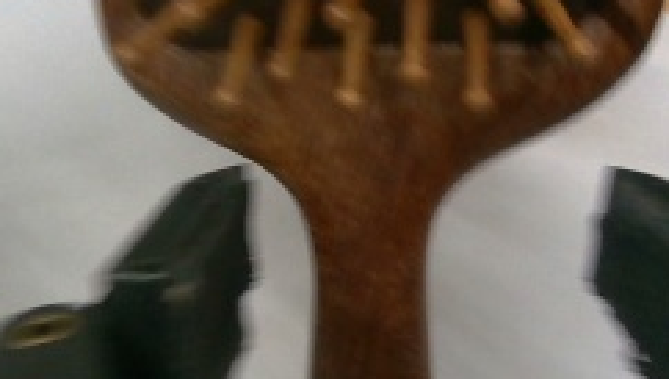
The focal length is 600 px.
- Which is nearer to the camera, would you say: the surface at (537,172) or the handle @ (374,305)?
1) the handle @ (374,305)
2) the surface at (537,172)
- 1
